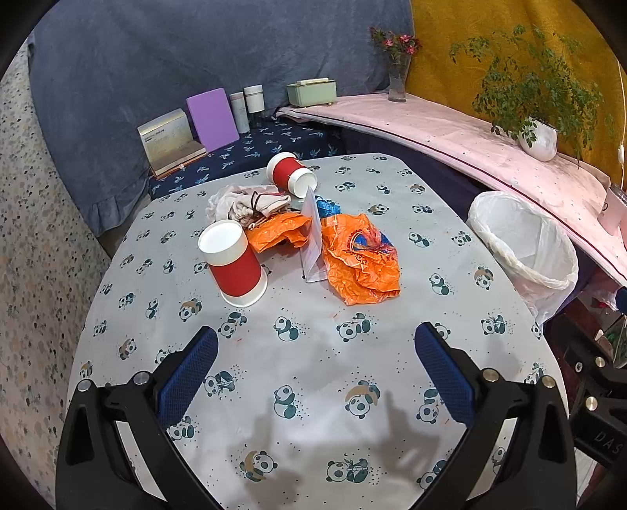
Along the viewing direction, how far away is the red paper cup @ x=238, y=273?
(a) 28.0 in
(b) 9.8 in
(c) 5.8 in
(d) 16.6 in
b
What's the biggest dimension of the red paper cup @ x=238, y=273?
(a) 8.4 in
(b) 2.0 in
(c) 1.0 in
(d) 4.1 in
d
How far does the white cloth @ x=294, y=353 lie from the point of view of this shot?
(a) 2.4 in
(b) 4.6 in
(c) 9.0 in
c
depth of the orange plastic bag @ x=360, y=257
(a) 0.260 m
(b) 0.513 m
a
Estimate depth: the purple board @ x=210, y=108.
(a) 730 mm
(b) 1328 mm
a
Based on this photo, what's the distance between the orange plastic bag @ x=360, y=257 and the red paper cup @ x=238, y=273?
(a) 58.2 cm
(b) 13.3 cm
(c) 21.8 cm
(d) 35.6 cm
b
